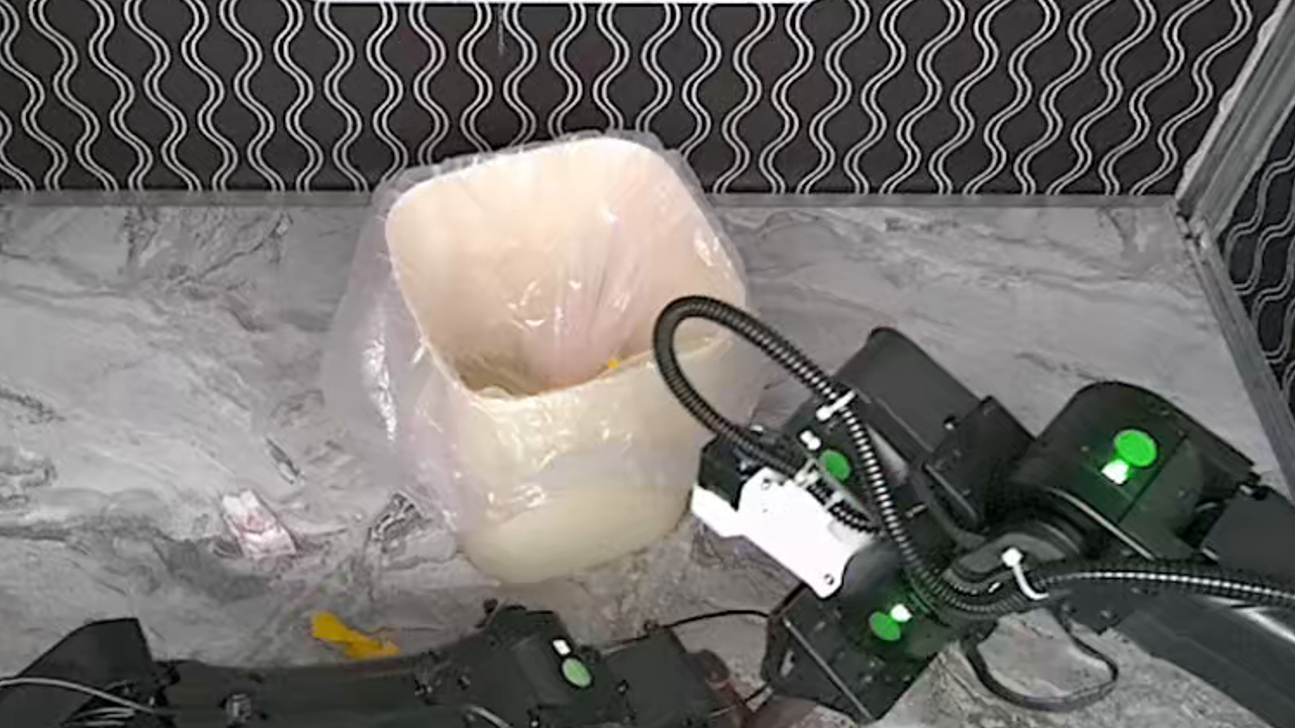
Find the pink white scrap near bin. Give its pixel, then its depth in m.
(258, 530), 0.997 m
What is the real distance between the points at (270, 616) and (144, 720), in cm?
48.0
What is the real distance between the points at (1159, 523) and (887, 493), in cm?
10.4
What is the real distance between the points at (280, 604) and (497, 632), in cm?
39.8
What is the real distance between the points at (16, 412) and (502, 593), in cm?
43.7
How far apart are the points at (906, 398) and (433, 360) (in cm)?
33.1
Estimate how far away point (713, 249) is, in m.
0.84
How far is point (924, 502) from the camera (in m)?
0.51
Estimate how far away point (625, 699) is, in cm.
67.2
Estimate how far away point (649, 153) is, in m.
0.90
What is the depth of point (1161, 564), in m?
0.45
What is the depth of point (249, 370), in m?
1.11
